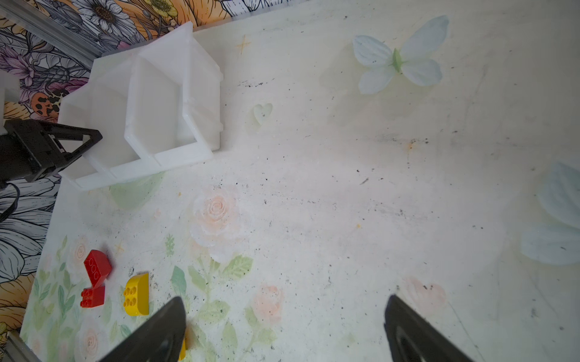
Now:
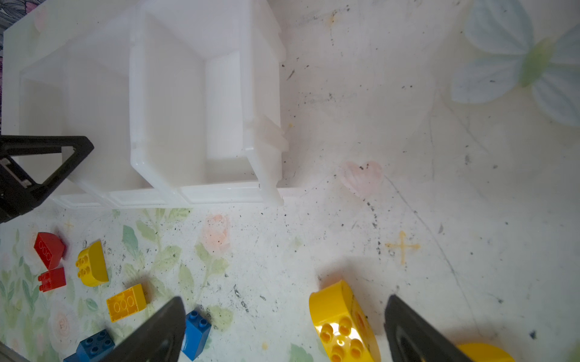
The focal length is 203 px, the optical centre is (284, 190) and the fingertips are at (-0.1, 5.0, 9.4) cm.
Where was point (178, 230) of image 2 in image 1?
[229, 288]
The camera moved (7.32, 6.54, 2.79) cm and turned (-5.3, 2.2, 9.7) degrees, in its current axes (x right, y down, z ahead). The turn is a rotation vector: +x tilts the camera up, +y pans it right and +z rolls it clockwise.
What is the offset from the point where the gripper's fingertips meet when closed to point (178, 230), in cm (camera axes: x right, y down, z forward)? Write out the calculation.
Same point in image 1: (229, 288)
Lens distortion: small
With the camera's turn undone = (229, 288) rotated by (5.3, -2.2, -9.7) degrees = (238, 275)
Shift in x = 238 - 178 = 60 px
Pixels from centre = 238 - 284 = -46 px
Depth = (focal length * move right - pixels from centre * move ahead) / shift = (203 * 7.32 - (-46) * 2.79) / 60 = (1485.96 - (-128.34)) / 60 = 1614.3 / 60 = 26.9 cm
Right of the camera ≈ -14.1 cm
Down from the camera ≈ 5.0 cm
From the fingertips = (right, down, depth) - fingertips = (-14.1, 5.0, 26.9) - (-0.1, 5.0, 9.4) = (-14.0, 0.0, 17.5) cm
Between the fingers? no
